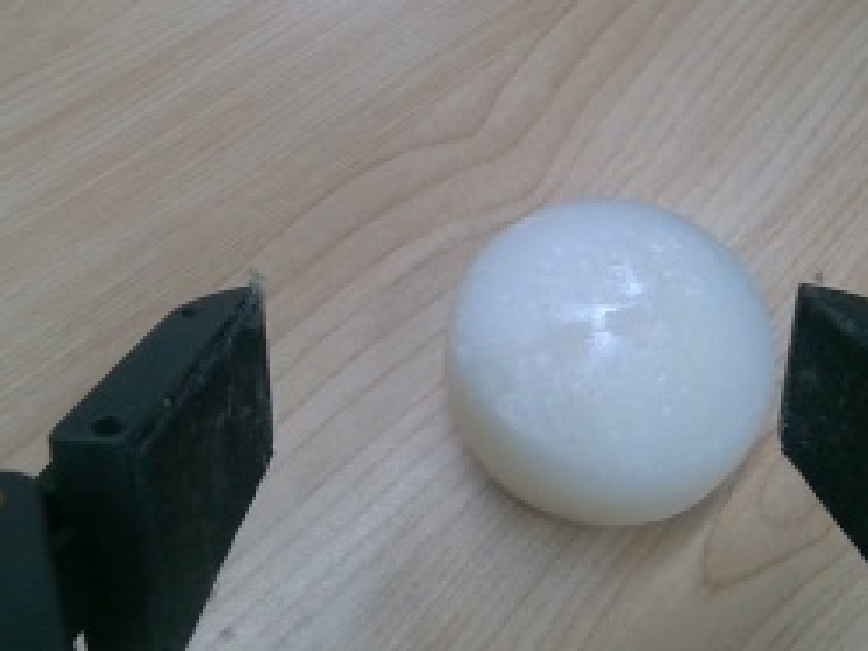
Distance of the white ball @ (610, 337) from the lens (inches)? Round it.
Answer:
6 in
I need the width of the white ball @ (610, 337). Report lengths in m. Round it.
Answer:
0.06 m
